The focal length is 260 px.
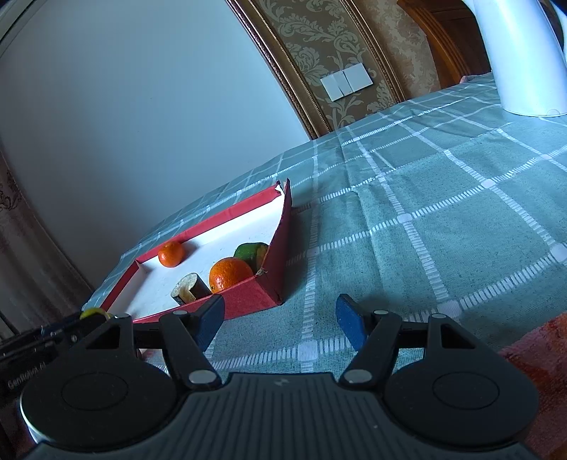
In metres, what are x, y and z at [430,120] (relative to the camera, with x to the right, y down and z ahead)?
(0.257, -0.199, 0.372)

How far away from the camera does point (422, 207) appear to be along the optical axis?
0.211 meters

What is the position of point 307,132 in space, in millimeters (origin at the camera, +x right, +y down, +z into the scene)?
(89, -343, 833)

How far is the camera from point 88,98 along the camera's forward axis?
75.1cm

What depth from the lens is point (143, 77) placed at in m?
0.760

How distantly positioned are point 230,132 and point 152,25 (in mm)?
563

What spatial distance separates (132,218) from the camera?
3.211 ft

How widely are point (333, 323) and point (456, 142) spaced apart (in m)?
0.282

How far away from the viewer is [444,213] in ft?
0.621

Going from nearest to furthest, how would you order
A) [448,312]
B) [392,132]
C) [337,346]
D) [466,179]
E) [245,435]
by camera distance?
1. [245,435]
2. [448,312]
3. [337,346]
4. [466,179]
5. [392,132]

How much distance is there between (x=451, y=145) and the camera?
0.270m

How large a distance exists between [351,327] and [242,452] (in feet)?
0.262

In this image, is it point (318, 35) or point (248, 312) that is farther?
point (318, 35)

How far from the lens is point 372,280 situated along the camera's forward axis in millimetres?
177

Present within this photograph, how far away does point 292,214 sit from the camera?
0.335m

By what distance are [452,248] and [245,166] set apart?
0.867 meters

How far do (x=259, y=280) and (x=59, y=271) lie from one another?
1.283 metres

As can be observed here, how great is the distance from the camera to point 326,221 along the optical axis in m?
0.277

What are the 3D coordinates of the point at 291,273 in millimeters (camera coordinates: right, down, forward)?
(9, 33, 233)

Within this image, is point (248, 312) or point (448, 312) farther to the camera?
point (248, 312)

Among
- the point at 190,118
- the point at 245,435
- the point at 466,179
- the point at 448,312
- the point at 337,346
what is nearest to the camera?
the point at 245,435

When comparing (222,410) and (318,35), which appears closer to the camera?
(222,410)

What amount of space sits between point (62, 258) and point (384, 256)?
1.362 m
